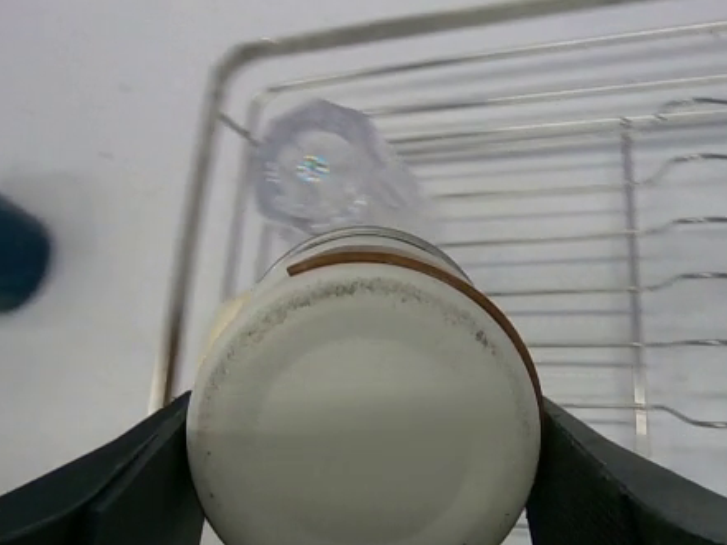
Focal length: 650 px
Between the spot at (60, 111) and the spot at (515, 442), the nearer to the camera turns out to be the spot at (515, 442).
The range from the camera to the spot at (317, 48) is 33.5 centimeters.
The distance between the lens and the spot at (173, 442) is 11.0 centimeters.
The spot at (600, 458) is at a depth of 9.8 centimeters.
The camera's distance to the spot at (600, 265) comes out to 36.2 centimeters.
